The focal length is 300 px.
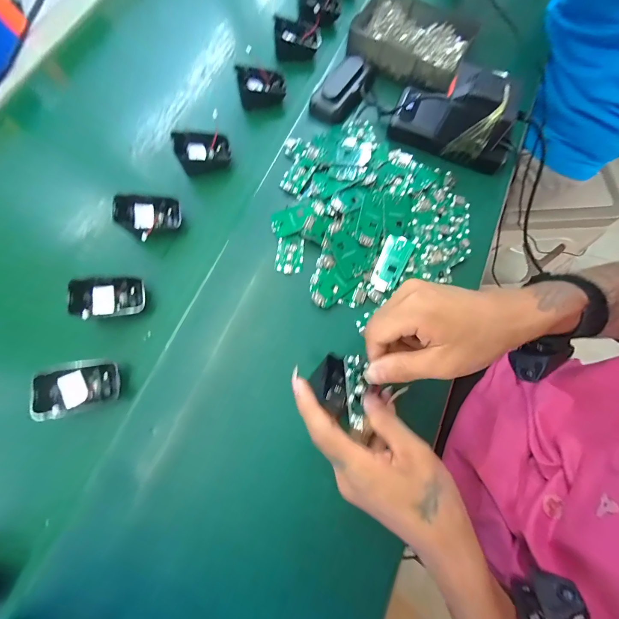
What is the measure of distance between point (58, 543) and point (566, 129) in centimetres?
90.0

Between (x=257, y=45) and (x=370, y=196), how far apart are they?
2.977ft

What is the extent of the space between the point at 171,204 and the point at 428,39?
1.431 ft

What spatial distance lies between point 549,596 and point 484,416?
0.185 meters

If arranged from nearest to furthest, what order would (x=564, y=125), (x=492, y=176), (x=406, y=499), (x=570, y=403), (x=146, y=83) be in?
(x=406, y=499) → (x=570, y=403) → (x=492, y=176) → (x=564, y=125) → (x=146, y=83)

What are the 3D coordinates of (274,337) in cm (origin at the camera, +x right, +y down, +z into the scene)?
(-5.1, 4.0, 43.1)

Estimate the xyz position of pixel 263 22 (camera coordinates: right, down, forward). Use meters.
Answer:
(-0.135, -0.851, 0.888)

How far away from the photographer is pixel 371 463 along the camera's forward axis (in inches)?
8.25

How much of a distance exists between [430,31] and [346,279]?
0.402 meters

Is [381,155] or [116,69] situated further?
[116,69]

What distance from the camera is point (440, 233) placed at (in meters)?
0.363

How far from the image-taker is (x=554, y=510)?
309mm

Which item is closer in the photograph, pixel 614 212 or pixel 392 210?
pixel 392 210

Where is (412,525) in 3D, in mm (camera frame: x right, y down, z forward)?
(70, 146, 203)

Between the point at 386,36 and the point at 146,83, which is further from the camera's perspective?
the point at 146,83

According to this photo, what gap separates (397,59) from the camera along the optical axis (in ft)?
1.316

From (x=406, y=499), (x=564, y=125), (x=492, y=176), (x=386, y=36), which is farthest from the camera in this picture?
(x=564, y=125)

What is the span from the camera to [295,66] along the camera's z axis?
0.466 meters

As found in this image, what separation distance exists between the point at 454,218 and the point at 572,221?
0.519m

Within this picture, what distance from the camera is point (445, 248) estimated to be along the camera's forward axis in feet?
1.154

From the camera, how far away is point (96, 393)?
11.98 inches

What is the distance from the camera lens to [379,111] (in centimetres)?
41.0

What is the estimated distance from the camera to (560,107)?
48.2 centimetres
